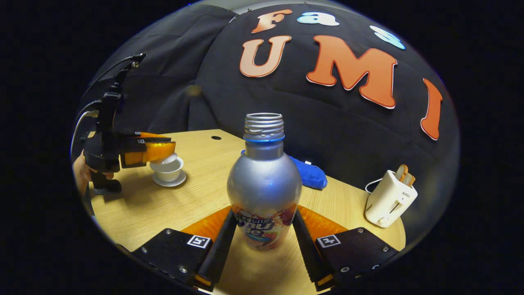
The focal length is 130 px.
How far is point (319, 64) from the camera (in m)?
0.37
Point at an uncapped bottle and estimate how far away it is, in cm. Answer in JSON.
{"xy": [264, 184], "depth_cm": 8.4}
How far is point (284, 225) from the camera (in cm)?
10.3
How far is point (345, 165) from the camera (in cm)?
46.3
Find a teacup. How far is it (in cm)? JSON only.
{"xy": [167, 170], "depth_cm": 23.1}
